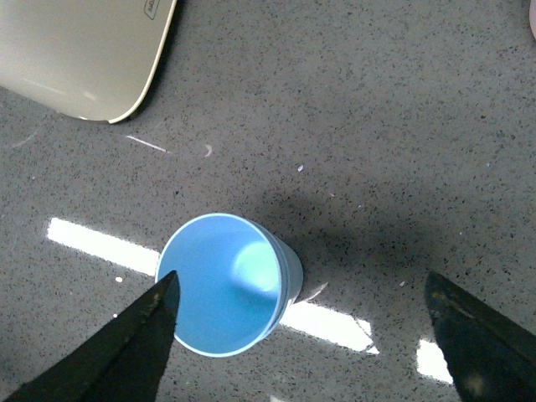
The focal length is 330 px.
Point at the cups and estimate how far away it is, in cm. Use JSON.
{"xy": [222, 286], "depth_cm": 24.6}
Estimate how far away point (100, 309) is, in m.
0.313
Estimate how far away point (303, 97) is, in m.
0.283
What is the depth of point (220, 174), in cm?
29.7
